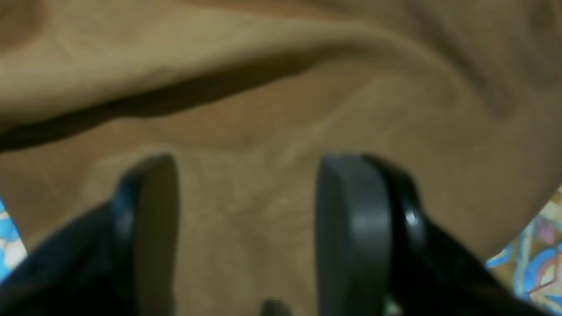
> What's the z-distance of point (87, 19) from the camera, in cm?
23.4 cm
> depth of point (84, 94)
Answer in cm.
19.8 cm
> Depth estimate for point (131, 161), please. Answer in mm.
209 mm
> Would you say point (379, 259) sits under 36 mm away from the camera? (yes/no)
No
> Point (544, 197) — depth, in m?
0.259 m
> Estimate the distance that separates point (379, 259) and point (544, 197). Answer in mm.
207 mm
